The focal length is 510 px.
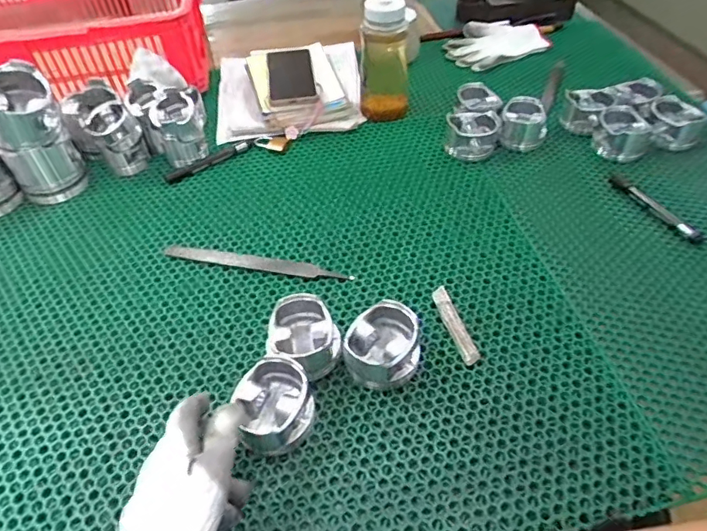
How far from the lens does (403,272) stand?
0.597 metres

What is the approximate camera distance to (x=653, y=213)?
63.1cm

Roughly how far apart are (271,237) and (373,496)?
34.2 centimetres

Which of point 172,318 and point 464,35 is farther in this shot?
point 464,35

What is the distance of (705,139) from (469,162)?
325 millimetres

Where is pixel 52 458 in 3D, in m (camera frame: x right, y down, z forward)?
(-0.274, 0.176, 0.461)

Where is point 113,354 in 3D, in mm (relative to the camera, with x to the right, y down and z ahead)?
(-255, 94, 536)

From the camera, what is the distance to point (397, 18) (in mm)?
723

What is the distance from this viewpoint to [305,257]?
24.60 inches

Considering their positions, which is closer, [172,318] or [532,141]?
[172,318]

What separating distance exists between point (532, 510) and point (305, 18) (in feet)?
3.426

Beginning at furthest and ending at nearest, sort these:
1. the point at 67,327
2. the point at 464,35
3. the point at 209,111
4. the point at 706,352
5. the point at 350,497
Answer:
the point at 464,35, the point at 209,111, the point at 67,327, the point at 706,352, the point at 350,497

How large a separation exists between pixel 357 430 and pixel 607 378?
0.247 m

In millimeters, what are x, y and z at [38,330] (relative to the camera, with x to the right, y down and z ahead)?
(-352, 73, 564)

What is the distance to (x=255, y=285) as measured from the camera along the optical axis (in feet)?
1.953

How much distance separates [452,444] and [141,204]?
0.522m

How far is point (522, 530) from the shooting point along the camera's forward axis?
1.327 feet

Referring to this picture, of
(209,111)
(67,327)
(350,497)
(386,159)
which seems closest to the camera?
(350,497)

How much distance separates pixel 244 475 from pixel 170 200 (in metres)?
0.416

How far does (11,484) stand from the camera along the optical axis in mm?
446

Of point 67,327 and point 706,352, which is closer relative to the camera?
point 706,352

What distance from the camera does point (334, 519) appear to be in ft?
1.369

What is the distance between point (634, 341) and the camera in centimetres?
51.6
